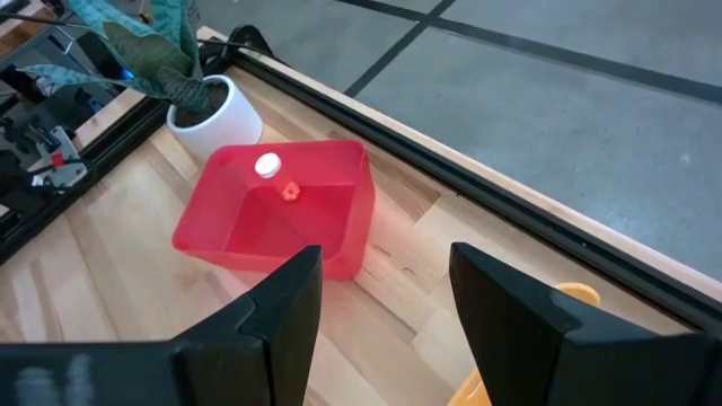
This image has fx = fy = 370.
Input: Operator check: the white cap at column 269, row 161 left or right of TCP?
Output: left
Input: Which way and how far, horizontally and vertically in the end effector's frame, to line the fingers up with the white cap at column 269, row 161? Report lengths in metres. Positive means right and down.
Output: [-0.104, 0.039]
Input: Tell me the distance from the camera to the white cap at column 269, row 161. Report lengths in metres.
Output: 0.378
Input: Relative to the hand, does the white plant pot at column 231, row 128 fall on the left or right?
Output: left
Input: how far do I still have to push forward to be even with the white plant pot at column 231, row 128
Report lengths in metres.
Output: 0.362
